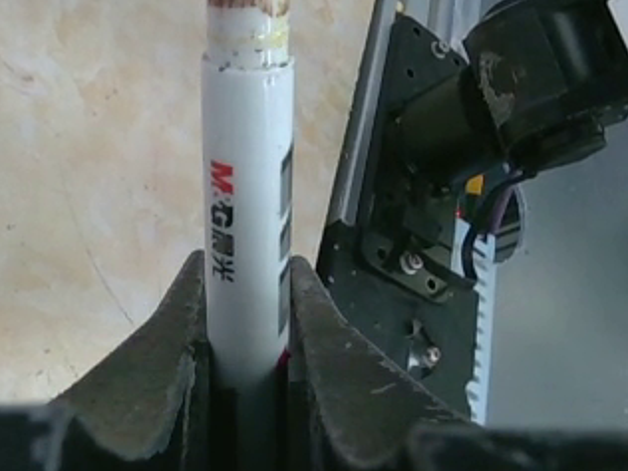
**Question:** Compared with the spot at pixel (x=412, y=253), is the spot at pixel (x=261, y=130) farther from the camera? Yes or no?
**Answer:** No

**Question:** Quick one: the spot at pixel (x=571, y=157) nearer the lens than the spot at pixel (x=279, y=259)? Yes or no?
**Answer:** No

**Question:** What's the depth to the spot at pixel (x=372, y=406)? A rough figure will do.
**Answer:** 8cm

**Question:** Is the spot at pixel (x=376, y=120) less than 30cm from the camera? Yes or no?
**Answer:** No

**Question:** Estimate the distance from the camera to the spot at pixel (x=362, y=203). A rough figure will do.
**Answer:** 46cm

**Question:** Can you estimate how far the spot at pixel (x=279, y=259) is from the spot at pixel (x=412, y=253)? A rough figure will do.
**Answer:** 37cm

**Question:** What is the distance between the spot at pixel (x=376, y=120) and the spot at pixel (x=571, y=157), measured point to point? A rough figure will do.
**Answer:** 12cm

